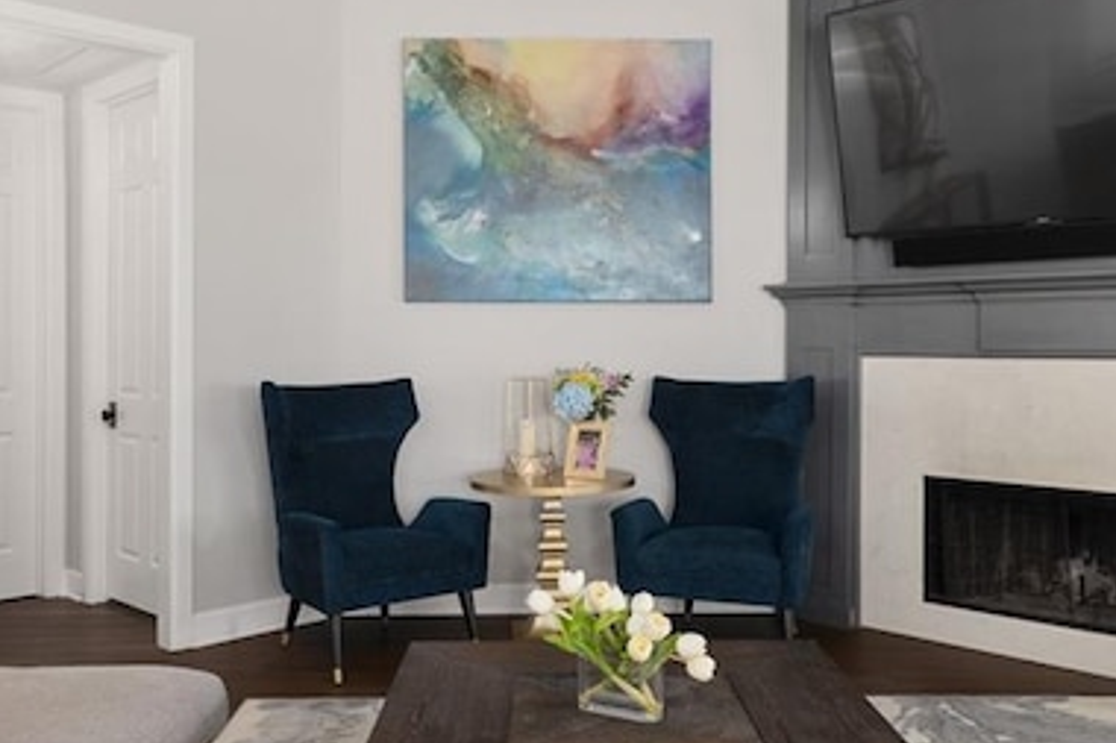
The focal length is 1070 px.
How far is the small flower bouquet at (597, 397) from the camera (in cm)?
421.5
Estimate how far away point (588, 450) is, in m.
4.219
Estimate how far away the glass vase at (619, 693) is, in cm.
217.6
